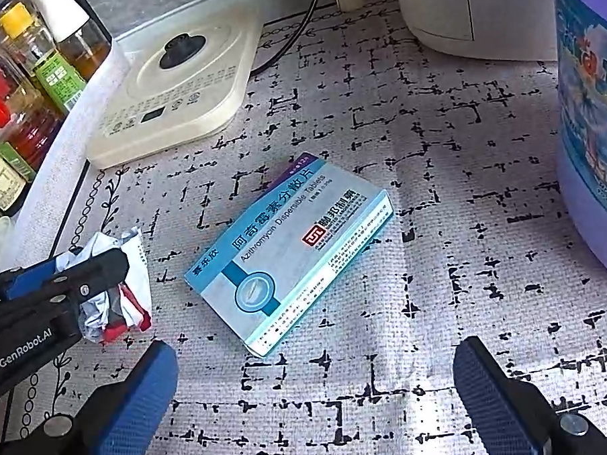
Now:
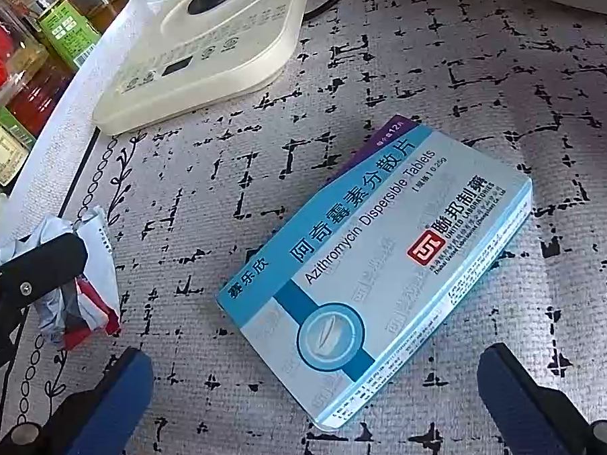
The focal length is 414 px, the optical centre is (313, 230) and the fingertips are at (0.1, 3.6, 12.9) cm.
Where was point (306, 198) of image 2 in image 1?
[244, 210]
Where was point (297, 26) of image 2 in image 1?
[244, 82]
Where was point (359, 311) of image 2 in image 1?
[272, 275]
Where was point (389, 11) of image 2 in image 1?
[316, 67]
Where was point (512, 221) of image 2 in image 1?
[374, 218]
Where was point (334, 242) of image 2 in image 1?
[259, 235]
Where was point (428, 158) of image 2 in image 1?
[320, 180]
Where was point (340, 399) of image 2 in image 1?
[260, 328]
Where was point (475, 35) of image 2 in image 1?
[377, 85]
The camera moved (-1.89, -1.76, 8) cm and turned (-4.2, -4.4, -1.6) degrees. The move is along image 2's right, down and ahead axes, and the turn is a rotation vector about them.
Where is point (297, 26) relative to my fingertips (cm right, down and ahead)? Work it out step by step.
Same point in image 1: (244, 82)
Lens distortion: too large to triangulate
Depth ~ 24.1 cm
Right of the camera ~ -1.0 cm
Down from the camera ~ -13.0 cm
From the fingertips = (right, down, depth) - fingertips = (-1.0, -13.0, 24.1) - (0.1, 3.6, 12.9) = (-1.1, -16.6, 11.2) cm
If I closed now, would that point be between the fingertips? no
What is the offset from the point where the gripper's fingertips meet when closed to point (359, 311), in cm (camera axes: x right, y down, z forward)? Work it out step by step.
Same point in image 1: (272, 275)
Lens distortion: small
Without the rotation = (272, 275) rotated by (4.2, 4.4, 1.6) degrees = (303, 244)
Parallax in y = 244 - 311 = -67 px
Pixels from centre = 244 - 230 = 14 px
Depth = (focal length * move down - pixels from centre * move ahead) / parallax = (414 * (-1.76) - 14 * 8) / (-67) = (-728.64 - 112) / (-67) = -840.64 / (-67) = 12.5 cm
Right of the camera = (x - centre x) * depth / focal length = (359 - 313) * 12.5 / 414 = 1.4 cm
Down from the camera = (y - centre y) * depth / focal length = (311 - 230) * 12.5 / 414 = 2.4 cm
From the fingertips = (right, down, depth) - fingertips = (1.4, 2.4, 12.5) - (0.1, 3.6, 12.9) = (1.3, -1.2, -0.4) cm
If I closed now, would that point be between the fingertips? maybe
